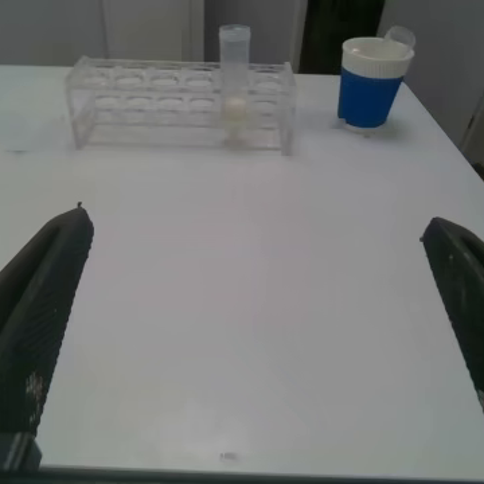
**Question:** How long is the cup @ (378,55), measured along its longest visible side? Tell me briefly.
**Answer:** 10.3 centimeters end to end.

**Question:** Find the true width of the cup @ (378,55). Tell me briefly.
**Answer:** 6.6 centimeters, roughly.

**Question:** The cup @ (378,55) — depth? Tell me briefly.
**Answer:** 50.3 centimeters from the camera.

